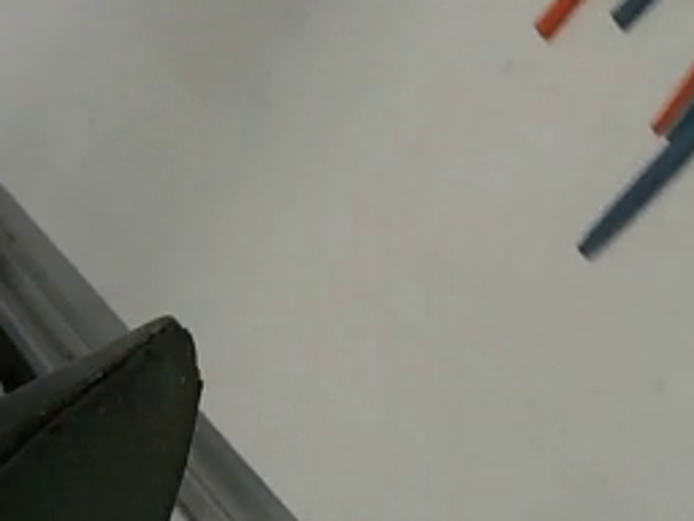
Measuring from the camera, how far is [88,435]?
119mm

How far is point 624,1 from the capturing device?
0.380m

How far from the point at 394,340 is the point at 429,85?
10.8 cm

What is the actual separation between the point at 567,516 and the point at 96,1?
0.432m

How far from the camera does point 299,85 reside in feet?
1.652

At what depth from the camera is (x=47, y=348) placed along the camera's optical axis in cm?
60.4

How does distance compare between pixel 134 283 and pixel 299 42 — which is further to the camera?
pixel 134 283

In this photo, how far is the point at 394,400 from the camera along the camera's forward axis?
16.76 inches

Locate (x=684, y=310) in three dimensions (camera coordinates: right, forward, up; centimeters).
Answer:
(11.3, 34.4, -1.7)

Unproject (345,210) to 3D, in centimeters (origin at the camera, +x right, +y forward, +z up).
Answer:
(0.1, 46.5, 2.2)

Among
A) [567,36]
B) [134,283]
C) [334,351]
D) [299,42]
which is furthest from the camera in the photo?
[134,283]

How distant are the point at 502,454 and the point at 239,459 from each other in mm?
142

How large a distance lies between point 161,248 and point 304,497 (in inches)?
6.45

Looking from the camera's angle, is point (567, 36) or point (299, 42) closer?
point (567, 36)

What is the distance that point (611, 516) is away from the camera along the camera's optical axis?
0.349 meters

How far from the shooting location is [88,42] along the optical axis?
64.1cm

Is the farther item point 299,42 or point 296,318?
point 299,42

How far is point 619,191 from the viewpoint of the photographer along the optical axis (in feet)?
1.217

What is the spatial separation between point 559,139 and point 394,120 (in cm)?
8.7

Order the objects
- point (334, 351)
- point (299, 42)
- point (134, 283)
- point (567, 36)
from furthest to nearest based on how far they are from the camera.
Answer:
point (134, 283)
point (299, 42)
point (334, 351)
point (567, 36)

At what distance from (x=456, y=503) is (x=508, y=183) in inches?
4.81

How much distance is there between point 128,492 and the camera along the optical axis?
5.15 inches

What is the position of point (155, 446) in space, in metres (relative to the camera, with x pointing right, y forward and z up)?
(-0.023, 0.140, -0.023)
